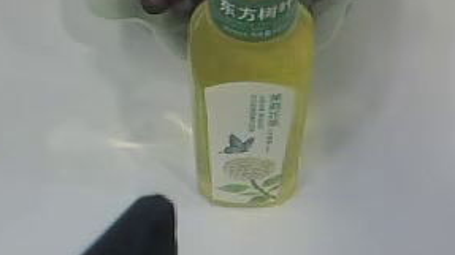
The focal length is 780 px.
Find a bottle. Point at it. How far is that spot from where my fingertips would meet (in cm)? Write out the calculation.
Where the fingertips would meet: pixel (323, 247), depth: about 12.0 cm
Bottle: pixel (252, 29), depth: about 35.0 cm
Ahead = object depth - fingertip depth = 35.0 - 12.0 = 23.0 cm
Right of the fingertips: about -2.7 cm
Down from the fingertips: about -3.8 cm
Straight-line distance = sqrt(ahead^2 + right^2 + down^2) = sqrt(23.0^2 + (-2.7)^2 + (-3.8)^2) = 23.5 cm
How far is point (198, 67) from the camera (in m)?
0.37
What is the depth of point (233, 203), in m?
0.46
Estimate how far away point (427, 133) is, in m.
0.51
